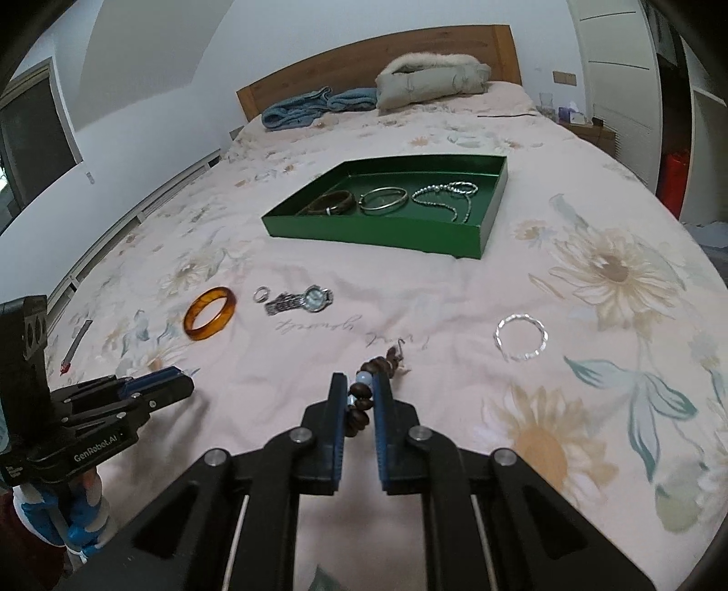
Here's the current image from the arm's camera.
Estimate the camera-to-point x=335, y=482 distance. 2.4in.
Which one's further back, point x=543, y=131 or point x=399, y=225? Point x=543, y=131.
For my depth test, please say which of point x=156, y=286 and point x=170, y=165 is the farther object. Point x=170, y=165.
